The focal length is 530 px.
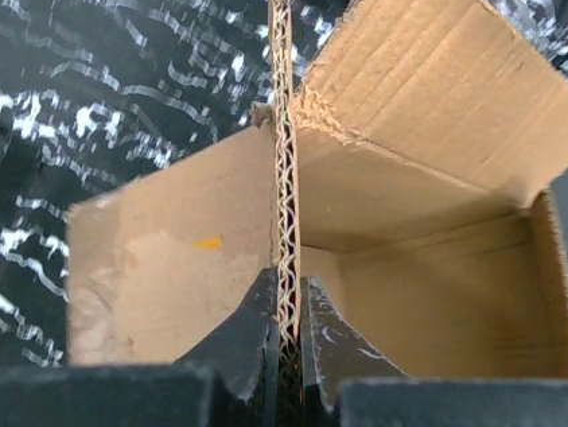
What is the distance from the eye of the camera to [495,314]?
0.329 metres

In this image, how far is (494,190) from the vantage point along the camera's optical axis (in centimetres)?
30.8

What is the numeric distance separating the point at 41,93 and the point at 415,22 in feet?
1.348

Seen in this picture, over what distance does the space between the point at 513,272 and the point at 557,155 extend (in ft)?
0.255

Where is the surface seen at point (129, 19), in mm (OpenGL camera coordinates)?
(-147, 185, -505)

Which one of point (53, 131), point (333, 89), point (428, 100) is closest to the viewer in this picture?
point (333, 89)

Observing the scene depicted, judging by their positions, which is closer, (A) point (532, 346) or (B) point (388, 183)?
(B) point (388, 183)

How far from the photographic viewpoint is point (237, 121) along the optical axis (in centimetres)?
49.8

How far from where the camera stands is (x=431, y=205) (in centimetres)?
31.4

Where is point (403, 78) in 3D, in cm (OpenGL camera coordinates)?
(4.8, 5.4, -21.1)

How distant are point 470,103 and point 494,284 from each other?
0.482 feet

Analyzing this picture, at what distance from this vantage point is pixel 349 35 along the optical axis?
18.9cm

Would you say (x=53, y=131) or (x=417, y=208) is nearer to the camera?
(x=417, y=208)

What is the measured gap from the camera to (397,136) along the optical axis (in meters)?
0.240

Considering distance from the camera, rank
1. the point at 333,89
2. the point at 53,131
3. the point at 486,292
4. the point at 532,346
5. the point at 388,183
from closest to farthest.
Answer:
the point at 333,89 < the point at 388,183 < the point at 532,346 < the point at 486,292 < the point at 53,131

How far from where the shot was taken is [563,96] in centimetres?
25.8

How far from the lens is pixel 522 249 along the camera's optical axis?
0.325 m

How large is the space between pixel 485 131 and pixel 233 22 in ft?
1.067

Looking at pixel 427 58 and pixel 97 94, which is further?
pixel 97 94

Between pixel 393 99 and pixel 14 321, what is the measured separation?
0.406 m

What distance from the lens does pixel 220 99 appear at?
499mm

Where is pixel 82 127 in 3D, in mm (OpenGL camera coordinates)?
(-186, 80, -492)

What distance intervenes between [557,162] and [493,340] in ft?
0.383
